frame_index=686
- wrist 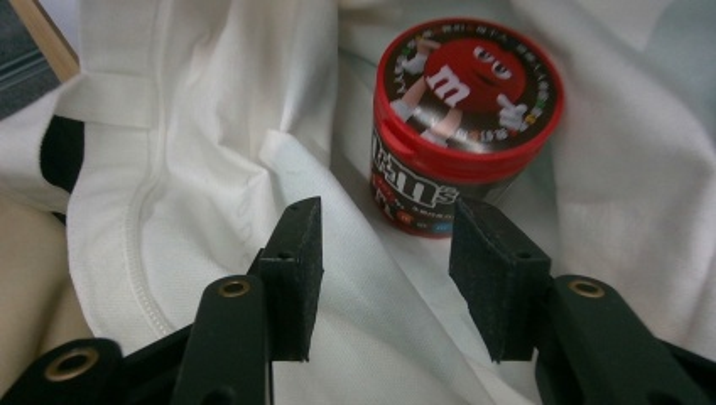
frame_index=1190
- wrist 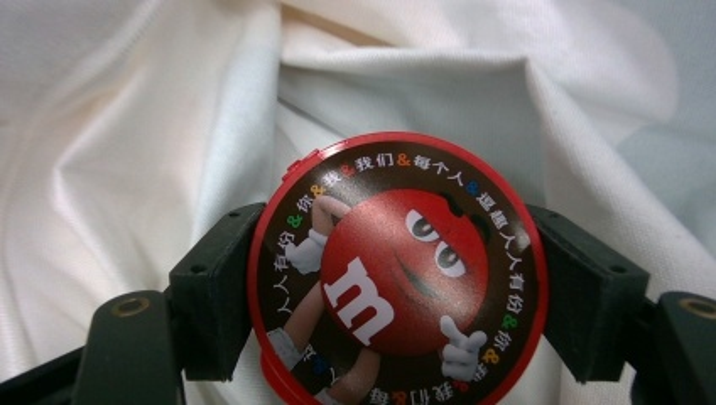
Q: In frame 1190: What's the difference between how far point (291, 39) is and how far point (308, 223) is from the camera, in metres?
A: 0.074 meters
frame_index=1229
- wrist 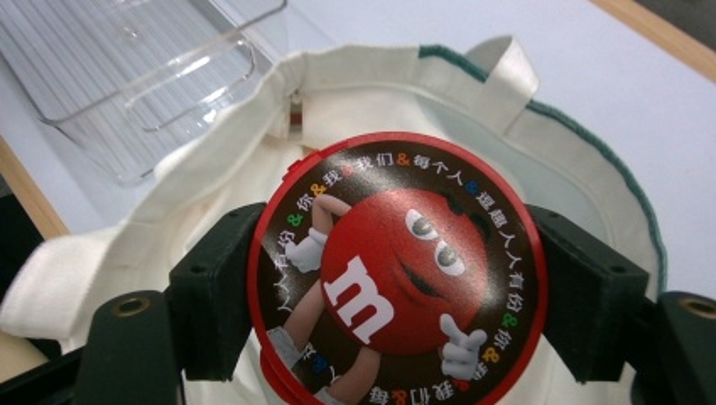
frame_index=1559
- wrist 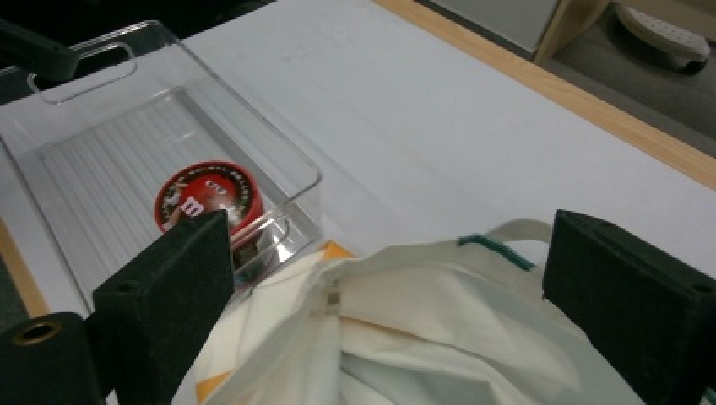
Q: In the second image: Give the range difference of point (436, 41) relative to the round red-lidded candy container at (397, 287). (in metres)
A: 0.070 meters
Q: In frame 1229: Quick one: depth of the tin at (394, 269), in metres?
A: 0.071 meters
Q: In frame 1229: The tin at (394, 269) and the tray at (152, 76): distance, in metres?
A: 0.195 meters
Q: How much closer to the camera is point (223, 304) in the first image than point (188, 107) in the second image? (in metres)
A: 0.074 meters
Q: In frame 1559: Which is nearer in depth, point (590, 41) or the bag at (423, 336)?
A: the bag at (423, 336)
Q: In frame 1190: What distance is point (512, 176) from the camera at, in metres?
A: 0.132 meters
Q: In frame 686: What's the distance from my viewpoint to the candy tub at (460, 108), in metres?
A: 0.117 meters
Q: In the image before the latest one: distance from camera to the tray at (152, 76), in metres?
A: 0.201 meters
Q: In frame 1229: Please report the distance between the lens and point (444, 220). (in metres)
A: 0.072 meters
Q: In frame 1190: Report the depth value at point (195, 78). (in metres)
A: 0.135 meters
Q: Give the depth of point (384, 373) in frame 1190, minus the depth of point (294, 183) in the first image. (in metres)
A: -0.089 meters
